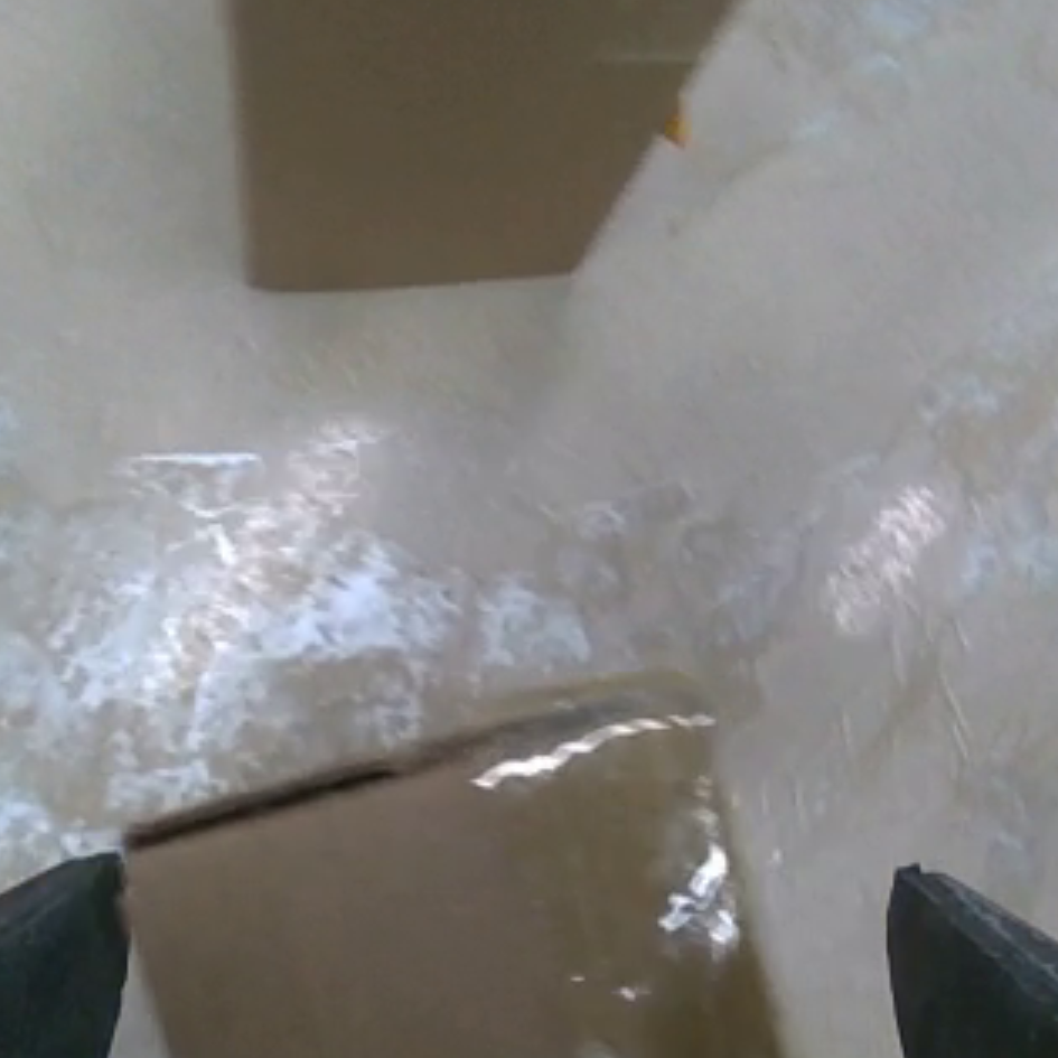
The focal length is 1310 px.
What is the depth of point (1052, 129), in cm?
26.6
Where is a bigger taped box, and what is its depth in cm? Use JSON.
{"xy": [465, 41], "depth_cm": 15.8}
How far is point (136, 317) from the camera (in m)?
0.23
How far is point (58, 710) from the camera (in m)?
0.22
